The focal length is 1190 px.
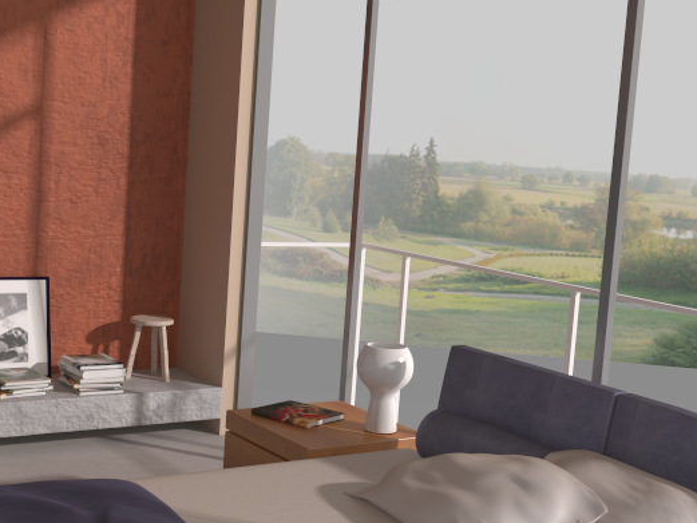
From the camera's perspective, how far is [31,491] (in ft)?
11.6

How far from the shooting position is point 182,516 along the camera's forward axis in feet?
11.4

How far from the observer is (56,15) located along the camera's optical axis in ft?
21.0

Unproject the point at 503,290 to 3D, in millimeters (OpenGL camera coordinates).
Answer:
(3061, -582, -23309)

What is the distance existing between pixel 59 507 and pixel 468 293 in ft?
66.5

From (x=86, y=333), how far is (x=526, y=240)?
1719 cm

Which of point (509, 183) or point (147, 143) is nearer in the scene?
point (147, 143)

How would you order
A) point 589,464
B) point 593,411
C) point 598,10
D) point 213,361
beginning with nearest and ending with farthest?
point 589,464
point 593,411
point 213,361
point 598,10

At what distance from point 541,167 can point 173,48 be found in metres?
16.9

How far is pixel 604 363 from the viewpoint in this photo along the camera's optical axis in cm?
435

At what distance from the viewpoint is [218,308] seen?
21.7 feet

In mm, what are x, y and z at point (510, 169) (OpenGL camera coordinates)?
(3155, 1796, -23060)

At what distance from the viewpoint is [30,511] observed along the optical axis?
3338 millimetres

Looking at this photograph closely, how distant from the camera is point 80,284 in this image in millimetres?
6666

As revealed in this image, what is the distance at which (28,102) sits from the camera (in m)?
6.38

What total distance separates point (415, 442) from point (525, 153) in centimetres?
1923

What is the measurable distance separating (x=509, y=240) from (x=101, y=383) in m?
17.6

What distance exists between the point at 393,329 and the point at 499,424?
63.9 feet

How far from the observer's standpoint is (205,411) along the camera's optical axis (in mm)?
6546

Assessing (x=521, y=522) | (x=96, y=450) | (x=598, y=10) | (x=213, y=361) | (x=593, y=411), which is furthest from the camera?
(x=598, y=10)

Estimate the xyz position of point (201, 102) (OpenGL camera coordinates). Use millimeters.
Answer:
(-836, 905, -6787)

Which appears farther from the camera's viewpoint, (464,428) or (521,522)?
(464,428)
